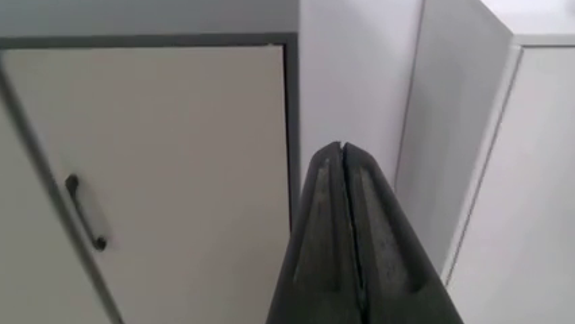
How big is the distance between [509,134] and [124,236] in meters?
0.382

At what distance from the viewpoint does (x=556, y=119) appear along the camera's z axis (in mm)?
357

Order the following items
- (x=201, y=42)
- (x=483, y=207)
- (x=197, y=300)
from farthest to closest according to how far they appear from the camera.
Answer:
(x=197, y=300) → (x=483, y=207) → (x=201, y=42)

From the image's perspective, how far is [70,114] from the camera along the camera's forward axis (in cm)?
37.7

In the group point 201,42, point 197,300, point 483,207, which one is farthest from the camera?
point 197,300

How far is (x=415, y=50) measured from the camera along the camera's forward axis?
0.612 m

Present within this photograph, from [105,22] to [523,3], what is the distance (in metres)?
0.338

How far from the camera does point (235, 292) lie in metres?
0.524

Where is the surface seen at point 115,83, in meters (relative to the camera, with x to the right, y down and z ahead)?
(-0.133, -0.061, 0.355)

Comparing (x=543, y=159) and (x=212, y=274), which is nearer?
(x=543, y=159)

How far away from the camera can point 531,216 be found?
17.07 inches

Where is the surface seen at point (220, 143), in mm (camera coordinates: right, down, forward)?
(-56, -15, 383)

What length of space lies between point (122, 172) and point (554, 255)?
457 mm

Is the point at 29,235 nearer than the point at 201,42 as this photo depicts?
No

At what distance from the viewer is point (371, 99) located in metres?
0.664

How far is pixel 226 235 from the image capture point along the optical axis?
45.8cm

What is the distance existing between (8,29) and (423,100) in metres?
0.447

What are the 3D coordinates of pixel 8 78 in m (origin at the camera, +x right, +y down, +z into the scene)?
(-0.217, -0.064, 0.359)

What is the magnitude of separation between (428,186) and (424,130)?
0.075 meters

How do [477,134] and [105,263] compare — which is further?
[105,263]

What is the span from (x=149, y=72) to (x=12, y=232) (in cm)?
26.4

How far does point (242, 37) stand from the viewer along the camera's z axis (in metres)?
0.327

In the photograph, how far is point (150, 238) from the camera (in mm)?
468
